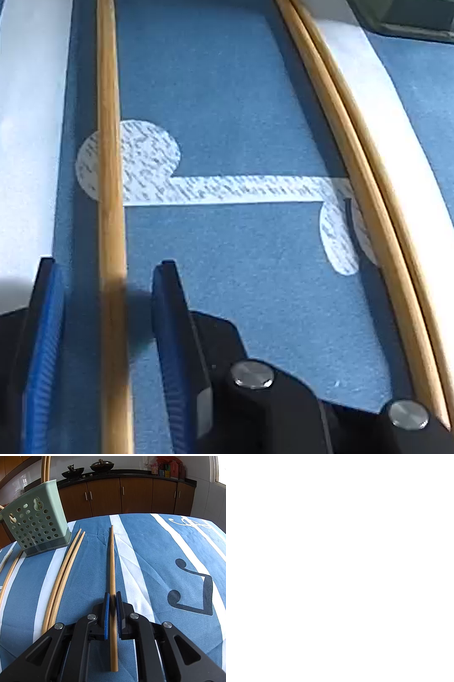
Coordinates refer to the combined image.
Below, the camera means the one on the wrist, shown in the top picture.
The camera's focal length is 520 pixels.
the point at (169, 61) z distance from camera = 0.18 m
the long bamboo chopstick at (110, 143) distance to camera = 0.15 m
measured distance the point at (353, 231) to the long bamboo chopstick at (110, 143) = 0.08 m
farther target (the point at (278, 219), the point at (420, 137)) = the point at (420, 137)
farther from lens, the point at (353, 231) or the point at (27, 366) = the point at (353, 231)
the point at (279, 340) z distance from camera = 0.13 m
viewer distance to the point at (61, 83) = 0.16 m
